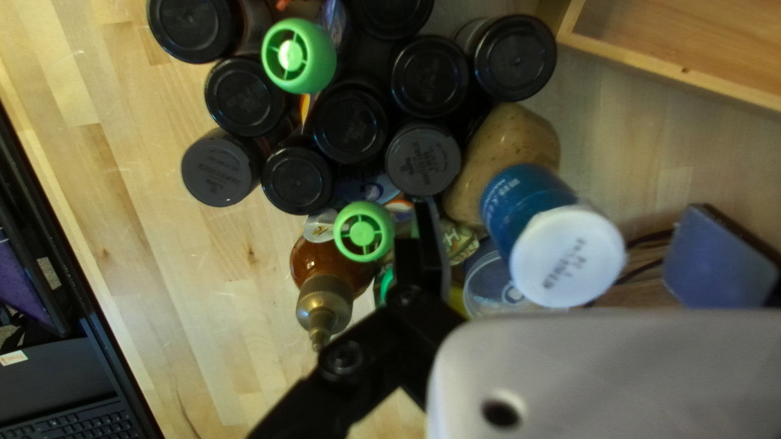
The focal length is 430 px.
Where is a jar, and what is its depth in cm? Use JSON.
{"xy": [221, 160], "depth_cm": 24.2}
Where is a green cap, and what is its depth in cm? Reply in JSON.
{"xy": [297, 51], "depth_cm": 18.7}
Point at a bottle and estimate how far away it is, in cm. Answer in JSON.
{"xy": [505, 43], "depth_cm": 22.3}
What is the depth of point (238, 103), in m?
0.233
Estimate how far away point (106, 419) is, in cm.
72.2
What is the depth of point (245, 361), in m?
0.442
